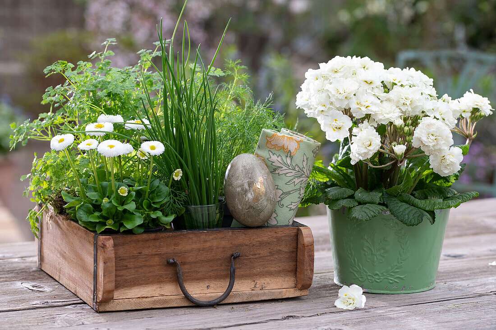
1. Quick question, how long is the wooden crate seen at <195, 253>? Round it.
33 centimeters
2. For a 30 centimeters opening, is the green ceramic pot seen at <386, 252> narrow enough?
yes
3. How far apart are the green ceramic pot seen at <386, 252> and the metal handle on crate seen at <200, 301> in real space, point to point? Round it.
25 centimeters
